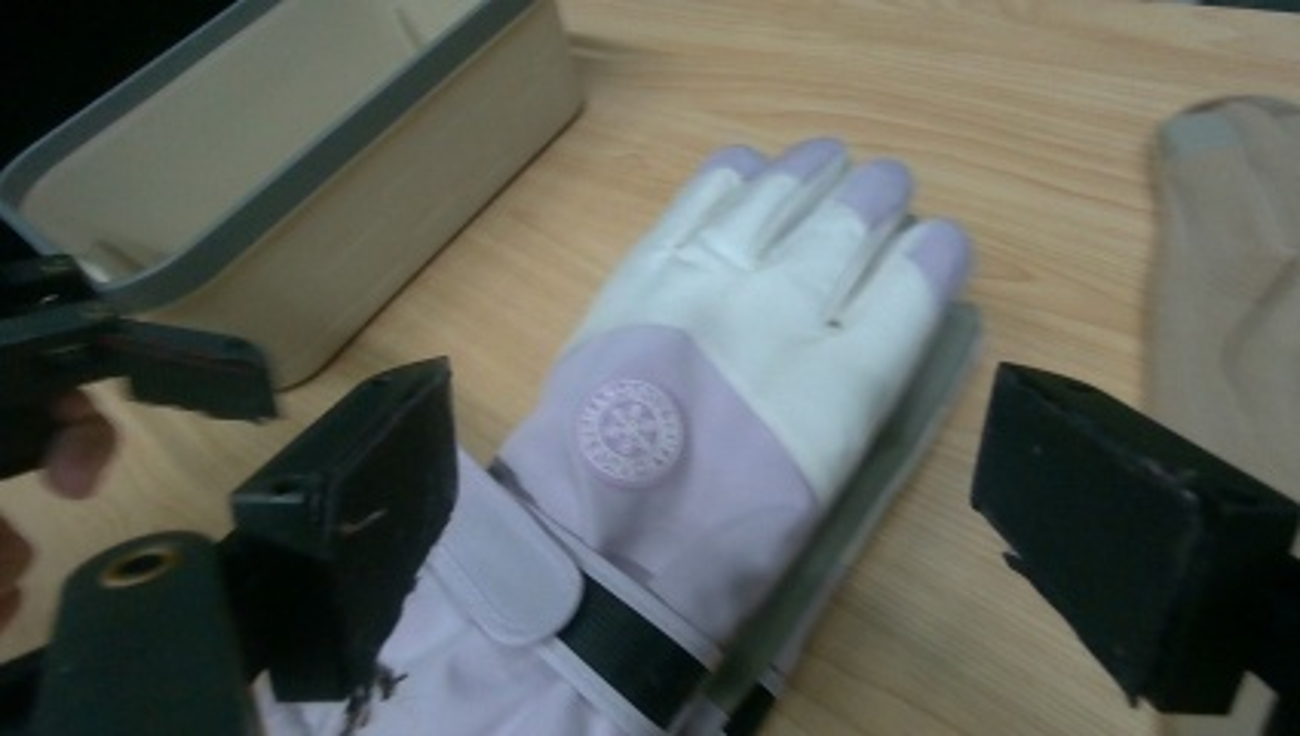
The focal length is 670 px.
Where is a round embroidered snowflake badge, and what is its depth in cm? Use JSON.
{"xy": [630, 418], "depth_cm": 17.6}
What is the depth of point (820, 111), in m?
0.339
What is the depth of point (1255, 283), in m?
0.214
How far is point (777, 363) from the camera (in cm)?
18.1
